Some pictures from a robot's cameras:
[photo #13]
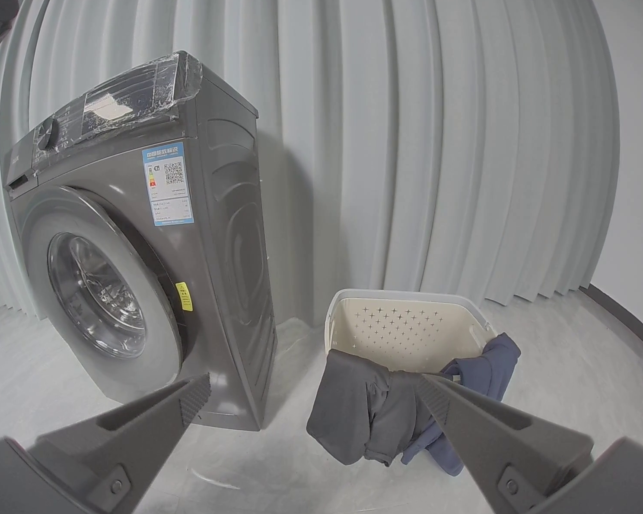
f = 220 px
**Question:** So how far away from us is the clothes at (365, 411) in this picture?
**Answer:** Approximately 34.0 cm.

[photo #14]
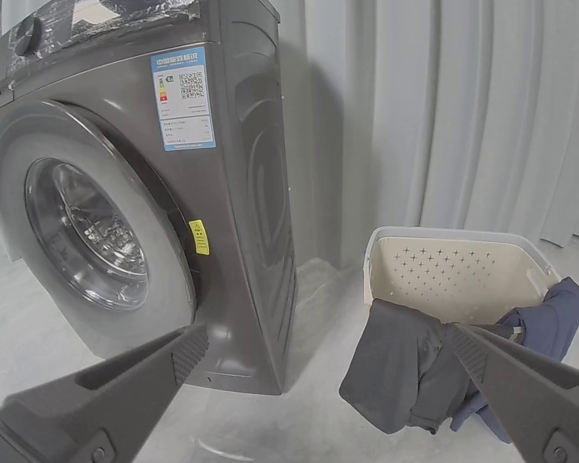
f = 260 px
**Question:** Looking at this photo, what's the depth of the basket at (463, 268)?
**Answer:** 54.8 cm, roughly.

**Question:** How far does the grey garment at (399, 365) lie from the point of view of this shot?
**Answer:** Approximately 35.6 cm.

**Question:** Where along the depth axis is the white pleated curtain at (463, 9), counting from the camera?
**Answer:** 48.5 cm or so.

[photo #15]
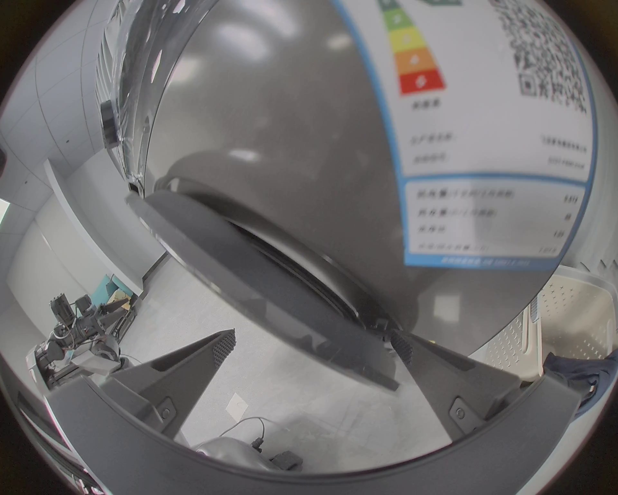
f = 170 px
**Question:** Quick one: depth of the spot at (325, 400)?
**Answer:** 45.0 cm, roughly.

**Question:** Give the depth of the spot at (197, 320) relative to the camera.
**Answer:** Approximately 103.1 cm.

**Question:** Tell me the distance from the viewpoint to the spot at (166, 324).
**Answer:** 115.2 cm, roughly.

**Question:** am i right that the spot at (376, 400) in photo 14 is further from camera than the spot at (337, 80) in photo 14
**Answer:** nope

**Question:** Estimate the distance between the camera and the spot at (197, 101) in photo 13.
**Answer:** Around 24.2 cm.

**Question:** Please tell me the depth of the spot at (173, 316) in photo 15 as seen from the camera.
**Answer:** That's 118.9 cm.

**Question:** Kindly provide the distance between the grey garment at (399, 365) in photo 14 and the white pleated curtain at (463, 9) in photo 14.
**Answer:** Best guess: 90.7 cm.

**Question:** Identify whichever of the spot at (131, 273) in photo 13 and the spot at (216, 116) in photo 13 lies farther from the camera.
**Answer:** The spot at (216, 116) in photo 13 lies farther out.

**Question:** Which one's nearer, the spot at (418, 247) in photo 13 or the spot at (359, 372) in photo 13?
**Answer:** The spot at (359, 372) in photo 13, it seems.

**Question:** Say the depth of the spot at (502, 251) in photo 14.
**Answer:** The depth is 49.0 cm.

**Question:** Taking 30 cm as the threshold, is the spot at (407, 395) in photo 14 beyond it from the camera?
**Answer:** yep

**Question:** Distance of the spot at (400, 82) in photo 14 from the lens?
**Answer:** Looks like 64.6 cm.

